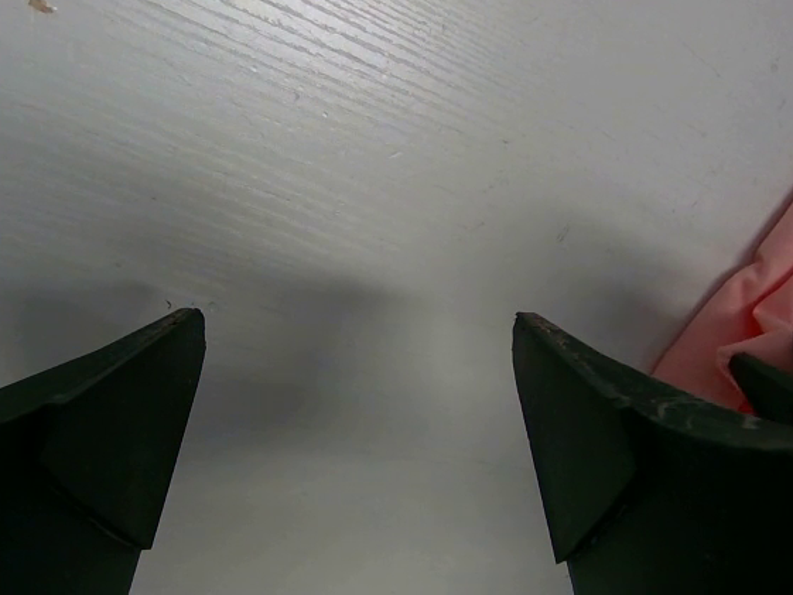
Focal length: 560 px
the t-shirt near column 782, row 291 L-R distance from jaws (cm; count right as positive)	19.3
the t-shirt near column 782, row 291 camera range (cm)	25.4
